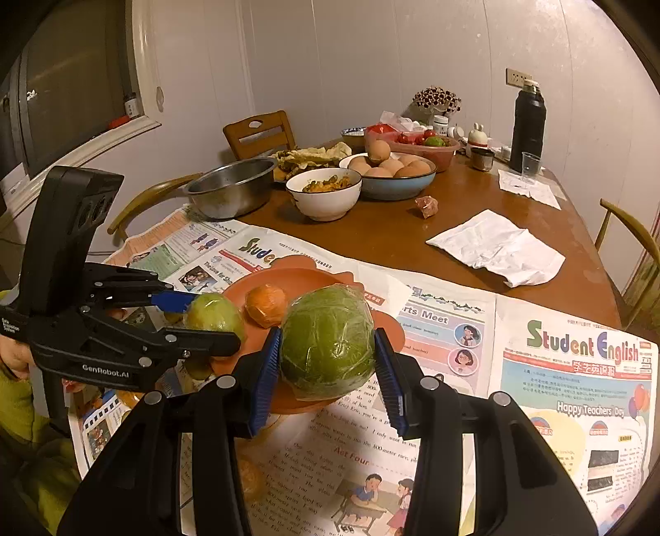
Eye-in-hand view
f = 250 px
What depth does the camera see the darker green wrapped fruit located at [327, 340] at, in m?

approx. 0.105 m

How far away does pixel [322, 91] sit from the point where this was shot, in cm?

approx. 102.6 cm

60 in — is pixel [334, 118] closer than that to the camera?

yes

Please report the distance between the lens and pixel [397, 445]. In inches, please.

approx. 5.4 in

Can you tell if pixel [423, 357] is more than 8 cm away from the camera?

yes

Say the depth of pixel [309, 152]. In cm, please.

approx. 53.1 cm

